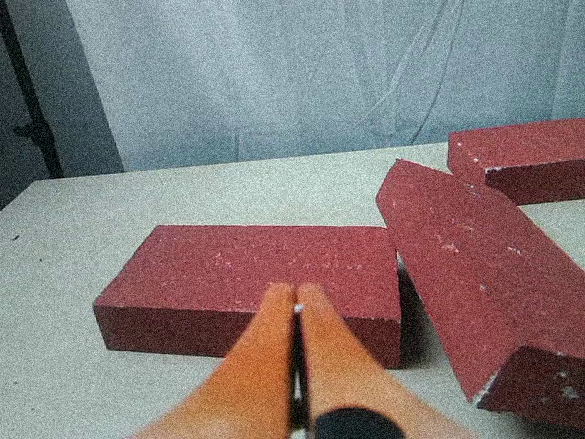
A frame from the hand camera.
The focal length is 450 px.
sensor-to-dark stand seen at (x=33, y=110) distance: 73.1 cm
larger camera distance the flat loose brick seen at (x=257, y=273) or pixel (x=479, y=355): the flat loose brick seen at (x=257, y=273)
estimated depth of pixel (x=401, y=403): 6.6 cm
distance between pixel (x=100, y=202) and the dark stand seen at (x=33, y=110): 23.9 cm
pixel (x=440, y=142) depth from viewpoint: 75.2 cm
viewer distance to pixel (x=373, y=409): 6.4 cm
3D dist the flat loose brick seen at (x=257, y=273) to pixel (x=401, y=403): 30.5 cm
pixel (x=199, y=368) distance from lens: 34.7 cm
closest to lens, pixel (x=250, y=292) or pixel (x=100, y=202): pixel (x=250, y=292)
